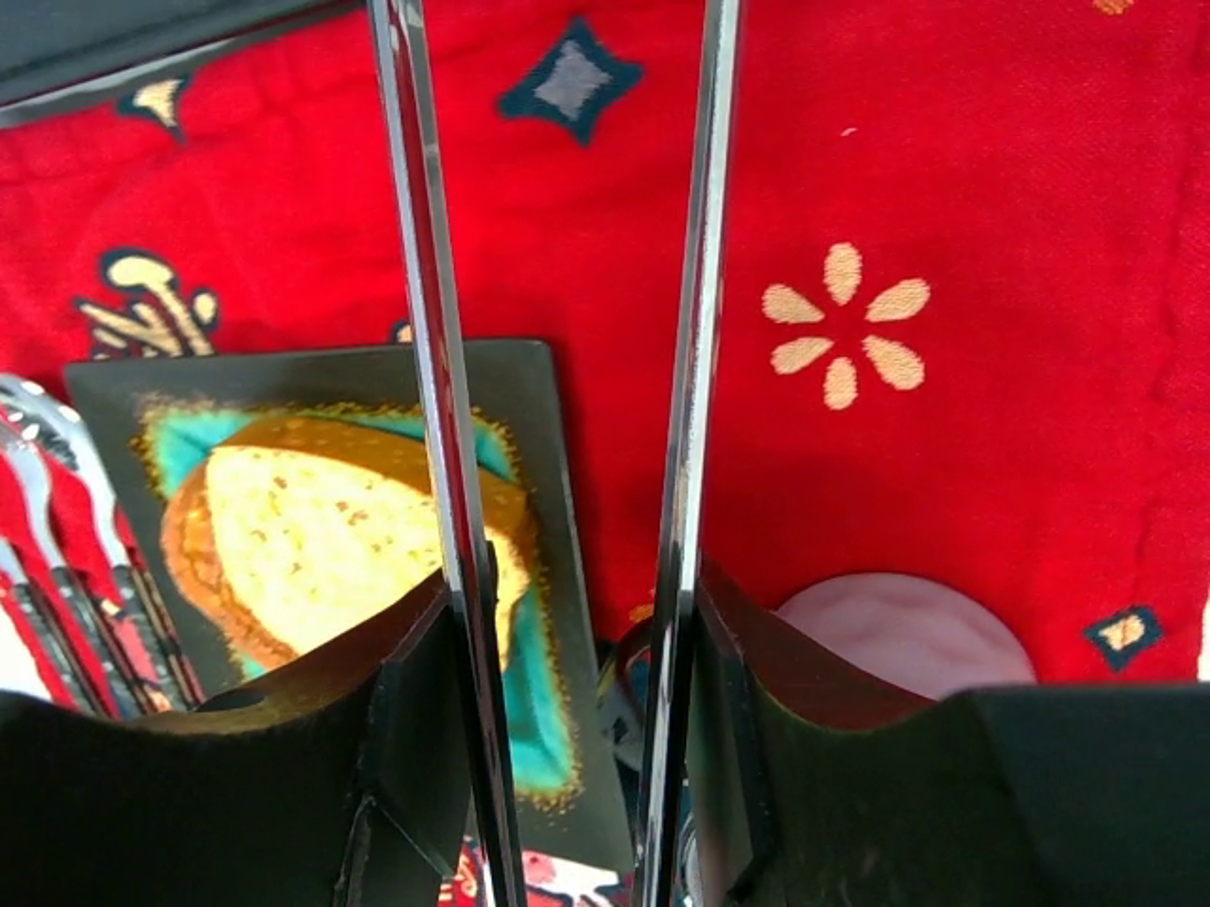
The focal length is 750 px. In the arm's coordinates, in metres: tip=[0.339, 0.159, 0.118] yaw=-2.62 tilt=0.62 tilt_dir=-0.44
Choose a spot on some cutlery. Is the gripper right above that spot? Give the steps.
Cutlery: at (48, 424)
Where the gripper would land: (690, 434)
Offset right in the image ~ -0.266 m
Offset up in the image ~ -0.023 m
Image right, in the arm's axes = (cos(yaw), sin(yaw)) = (cos(-2.62), sin(-2.62)) = (-0.867, -0.498)
Image up, in the arm's axes = (-sin(yaw), cos(yaw)) = (0.498, -0.867)
Move = offset right * image right + offset up * image up = -0.266 * (-0.867, -0.498) + (-0.023) * (0.498, -0.867) = (0.219, 0.152) m
Goal = tip + move = (0.339, 0.159) + (0.219, 0.152) = (0.558, 0.311) m
Distance to move = sqrt(0.219**2 + 0.152**2) = 0.267 m
Lined up (within 0.02 m)? 0.267 >= 0.02, so no
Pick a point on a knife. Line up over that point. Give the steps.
Knife: at (34, 609)
Where the gripper would land: (690, 434)
Offset right in the image ~ -0.350 m
Offset up in the image ~ -0.140 m
Image right, in the arm's axes = (cos(yaw), sin(yaw)) = (cos(-2.62), sin(-2.62)) = (-0.867, -0.498)
Image up, in the arm's axes = (-sin(yaw), cos(yaw)) = (0.498, -0.867)
Move = offset right * image right + offset up * image up = -0.350 * (-0.867, -0.498) + (-0.140) * (0.498, -0.867) = (0.234, 0.296) m
Goal = tip + move = (0.339, 0.159) + (0.234, 0.296) = (0.573, 0.455) m
Distance to move = sqrt(0.234**2 + 0.296**2) = 0.377 m
Lined up before moving (within 0.02 m)? 0.377 >= 0.02, so no
